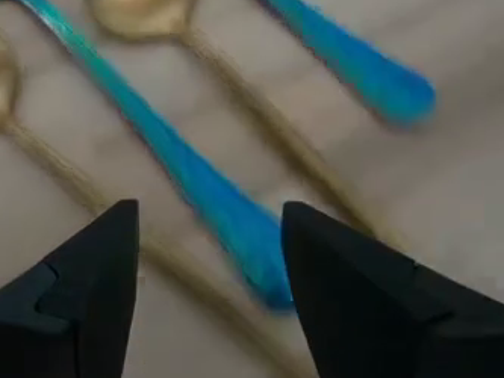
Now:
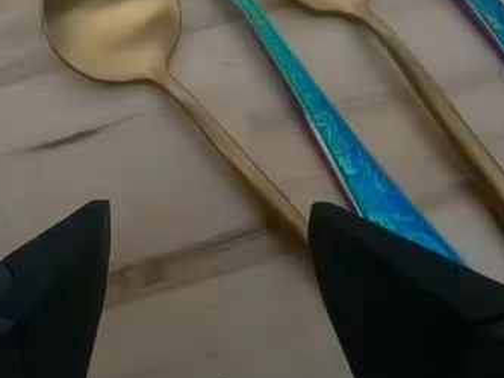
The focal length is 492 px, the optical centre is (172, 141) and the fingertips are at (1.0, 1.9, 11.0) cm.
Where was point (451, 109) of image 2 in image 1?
[268, 104]
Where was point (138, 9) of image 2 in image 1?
out of view
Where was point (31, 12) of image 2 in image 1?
out of view
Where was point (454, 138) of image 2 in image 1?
[273, 129]
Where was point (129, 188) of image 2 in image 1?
out of view
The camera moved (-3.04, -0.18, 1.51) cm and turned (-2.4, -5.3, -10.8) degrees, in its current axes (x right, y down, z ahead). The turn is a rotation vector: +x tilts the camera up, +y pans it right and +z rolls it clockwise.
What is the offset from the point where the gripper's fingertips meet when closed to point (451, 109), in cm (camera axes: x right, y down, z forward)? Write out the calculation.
In image 1: (268, 104)
Lens distortion: small
Corrected for the turn = (268, 104) rotated by (2.4, 5.3, 10.8) degrees = (324, 106)
Shift in x = 324 − 451 = -127 px
Pixels from centre = 324 − 172 = 152 px
Depth = (focal length × move right − pixels from centre × move ahead) ÷ shift = (492 × (-3.04) − 152 × 1.51) ÷ (-127) = (-1495.68 − 229.52) ÷ (-127) = -1725.2 ÷ (-127) = 13.6 cm
Right of the camera = (x − centre x) × depth ÷ focal length = (451 − 172) × 13.6 ÷ 492 = 7.7 cm
Down from the camera = (y − centre y) × depth ÷ focal length = (109 − 141) × 13.6 ÷ 492 = -0.9 cm
Offset = (right, down, depth) − fingertips = (7.7, -0.9, 13.6) − (1.0, 1.9, 11.0) = (6.7, -2.8, 2.6) cm
Would closing now pinch that exact spot? no
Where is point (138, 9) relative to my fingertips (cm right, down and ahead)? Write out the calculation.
In image 1: out of view, so can't triangulate
Depth ≈ 13.4 cm
Right of the camera = (x − centre x) × depth ÷ focal length = (138 − 172) × 13.4 ÷ 492 = -0.9 cm
Down from the camera = (y − centre y) × depth ÷ focal length = (9 − 141) × 13.4 ÷ 492 = -3.6 cm
Offset = (right, down, depth) − fingertips = (-0.9, -3.6, 13.4) − (1.0, 1.9, 11.0) = (-1.9, -5.5, 2.4) cm
Would closing now pinch that exact spot? no
